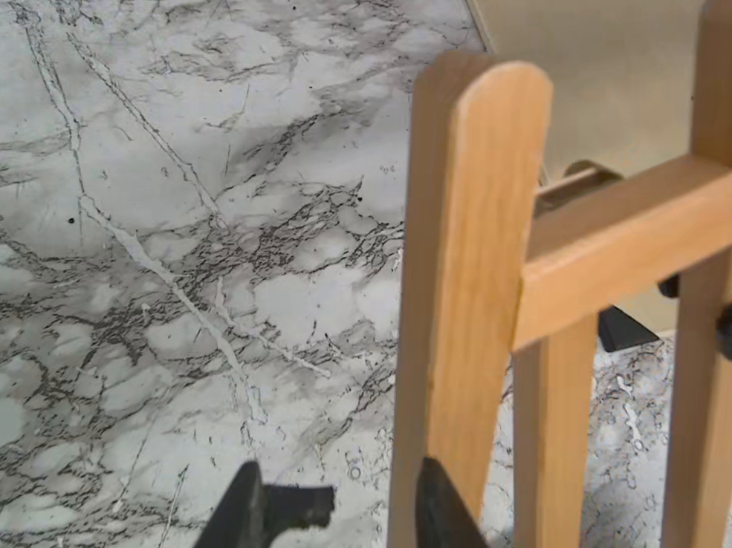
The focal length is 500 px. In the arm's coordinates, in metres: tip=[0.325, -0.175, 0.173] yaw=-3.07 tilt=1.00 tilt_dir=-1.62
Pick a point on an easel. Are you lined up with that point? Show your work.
Easel: pixel (507, 282)
Spot straight below the gripper: (267, 493)
Error right in the picture ~ 0.026 m
Error up in the picture ~ 0.029 m
Picture right, in the arm's axes = (cos(yaw), sin(yaw)) = (cos(-3.07), sin(-3.07)) = (-0.997, -0.072)
Picture up, in the arm's axes = (-sin(yaw), cos(yaw)) = (0.072, -0.997)
Move = error right * picture right + error up * picture up = 0.026 * (-0.997, -0.072) + 0.029 * (0.072, -0.997) = (-0.024, -0.031) m
Goal = tip + move = (0.325, -0.175) + (-0.024, -0.031) = (0.301, -0.206) m
Length of the move = sqrt((-0.024)**2 + (-0.031)**2) = 0.039 m
Lined up (within 0.02 m)? 0.039 >= 0.02, so no
